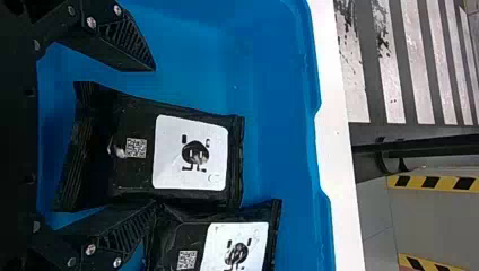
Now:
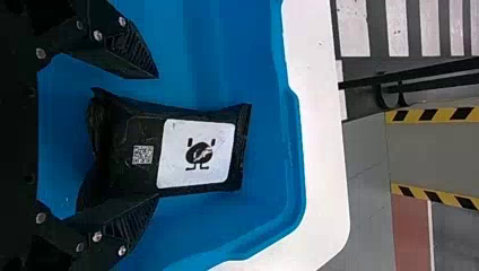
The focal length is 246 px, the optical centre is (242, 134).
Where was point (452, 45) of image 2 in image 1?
[445, 115]
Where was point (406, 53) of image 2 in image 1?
[402, 120]
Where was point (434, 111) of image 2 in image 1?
[436, 179]
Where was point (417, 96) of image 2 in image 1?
[417, 162]
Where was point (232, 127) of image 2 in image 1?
[265, 225]
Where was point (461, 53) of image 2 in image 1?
[454, 122]
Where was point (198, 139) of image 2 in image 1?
[236, 239]
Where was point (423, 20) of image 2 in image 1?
[416, 92]
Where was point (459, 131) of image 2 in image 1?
[464, 202]
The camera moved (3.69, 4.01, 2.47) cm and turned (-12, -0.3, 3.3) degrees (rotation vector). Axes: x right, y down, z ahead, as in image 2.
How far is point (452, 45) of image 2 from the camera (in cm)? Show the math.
Same point in image 1: (445, 115)
Lens distortion: small
Without the rotation = (445, 115) rotated by (12, 0.3, -3.3) degrees = (453, 49)
Parallax in y = 49 - 45 = 4 px, too small to triangulate
Depth by eye: about 300.4 cm
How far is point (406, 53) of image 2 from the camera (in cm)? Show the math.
Same point in image 1: (402, 120)
Lens distortion: small
Without the rotation = (402, 120) rotated by (12, 0.3, -3.3) degrees = (408, 57)
Parallax in y = 57 - 53 = 4 px, too small to triangulate
Depth by eye: about 225.0 cm
